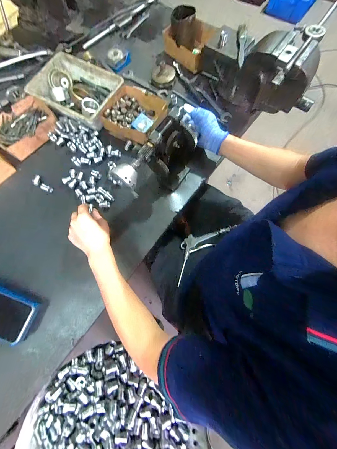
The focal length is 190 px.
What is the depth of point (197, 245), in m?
0.572
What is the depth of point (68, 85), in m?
0.556
